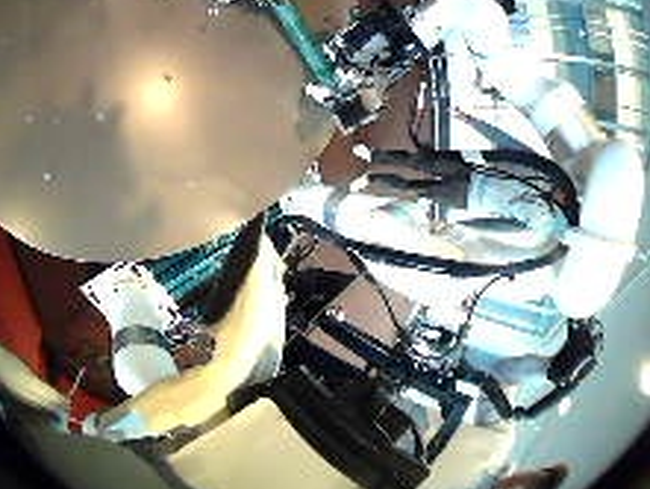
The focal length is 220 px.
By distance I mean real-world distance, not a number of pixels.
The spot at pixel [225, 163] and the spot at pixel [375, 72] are 32.0 cm apart.
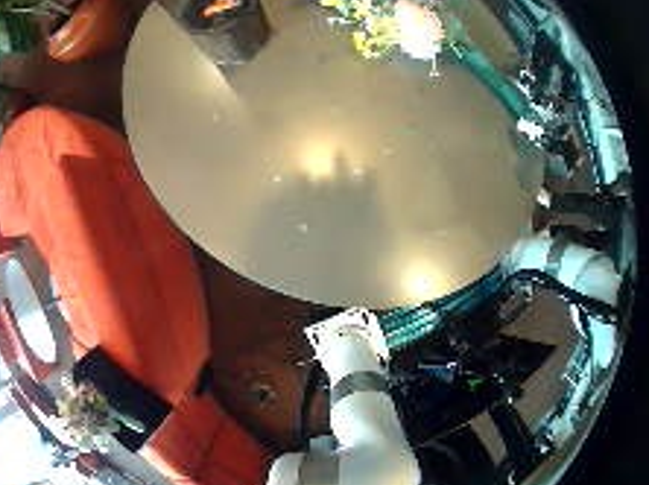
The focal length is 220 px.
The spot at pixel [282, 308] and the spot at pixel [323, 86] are 97.6 cm apart.
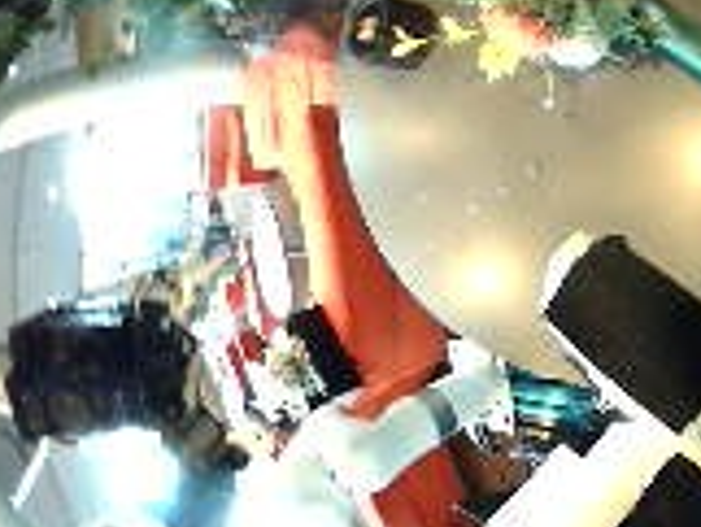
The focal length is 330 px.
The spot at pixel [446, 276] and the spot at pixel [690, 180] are 37.1 cm apart.
